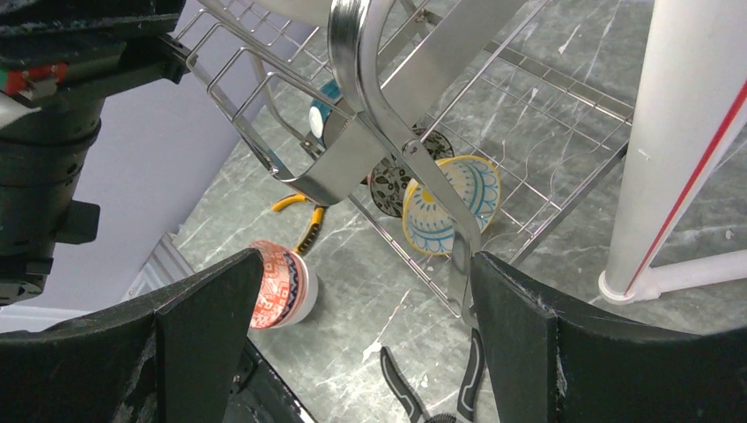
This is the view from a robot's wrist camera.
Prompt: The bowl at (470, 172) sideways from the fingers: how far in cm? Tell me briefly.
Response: Just about 11 cm right.

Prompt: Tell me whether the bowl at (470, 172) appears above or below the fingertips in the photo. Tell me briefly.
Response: The bowl at (470, 172) appears above the fingertips in the photo.

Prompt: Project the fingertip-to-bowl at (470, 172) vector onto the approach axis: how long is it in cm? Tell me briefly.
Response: The bowl at (470, 172): 23 cm.

